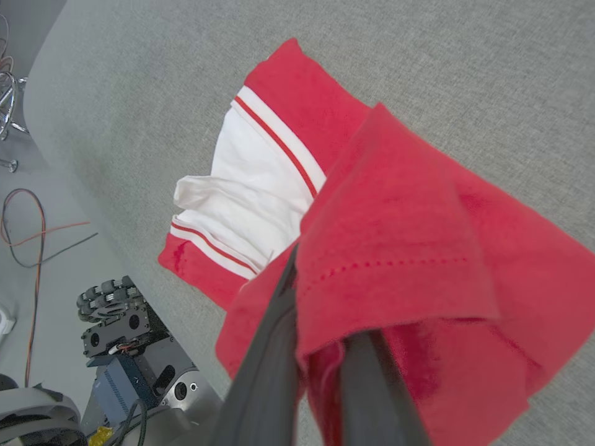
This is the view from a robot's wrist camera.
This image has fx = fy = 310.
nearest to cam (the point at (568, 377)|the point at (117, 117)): point at (568, 377)
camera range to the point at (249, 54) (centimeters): 24
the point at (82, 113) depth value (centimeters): 33
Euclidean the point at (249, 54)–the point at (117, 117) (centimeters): 16
